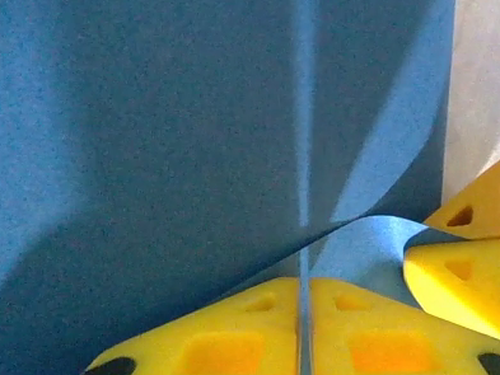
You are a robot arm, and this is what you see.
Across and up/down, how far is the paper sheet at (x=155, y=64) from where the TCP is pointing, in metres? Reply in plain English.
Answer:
Correction is 0.021 m to the left and 0.048 m up.
